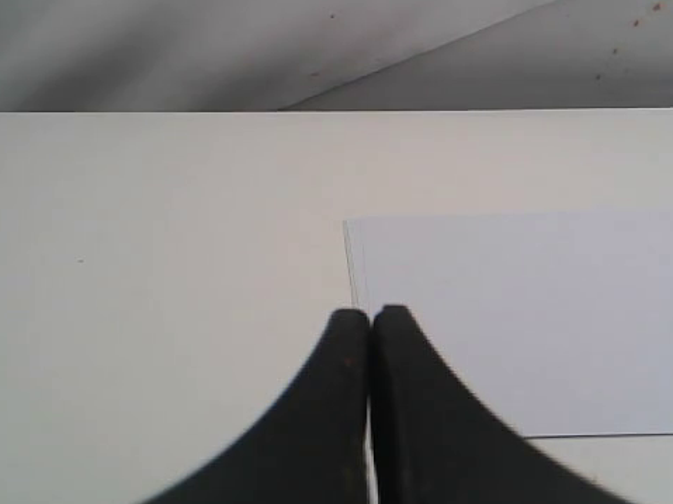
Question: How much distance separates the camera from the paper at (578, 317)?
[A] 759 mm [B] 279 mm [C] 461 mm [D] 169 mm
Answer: C

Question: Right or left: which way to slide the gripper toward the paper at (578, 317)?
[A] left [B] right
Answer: B

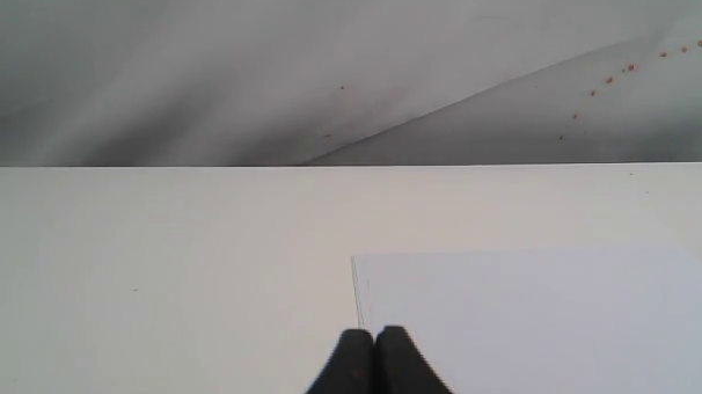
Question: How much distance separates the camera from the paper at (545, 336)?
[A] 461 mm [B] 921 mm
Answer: A

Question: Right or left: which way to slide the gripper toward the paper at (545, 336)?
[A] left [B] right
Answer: B

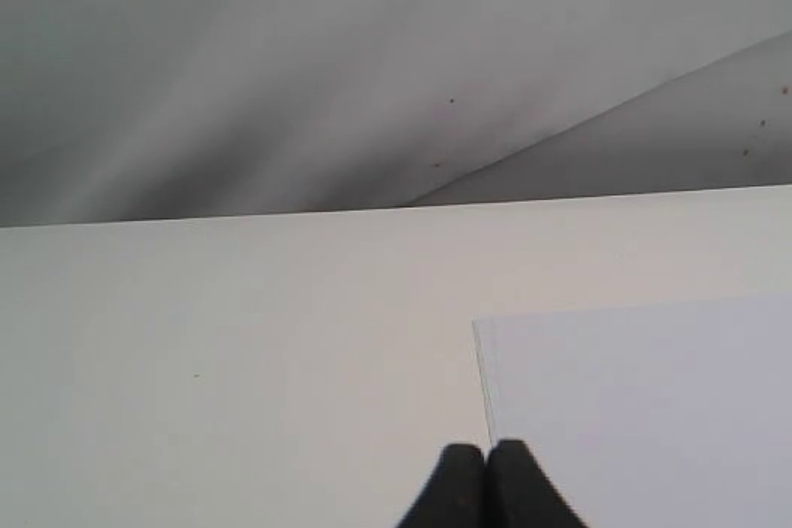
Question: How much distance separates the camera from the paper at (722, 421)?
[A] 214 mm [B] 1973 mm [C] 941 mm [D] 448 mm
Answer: D

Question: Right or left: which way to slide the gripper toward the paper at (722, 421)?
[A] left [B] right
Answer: B

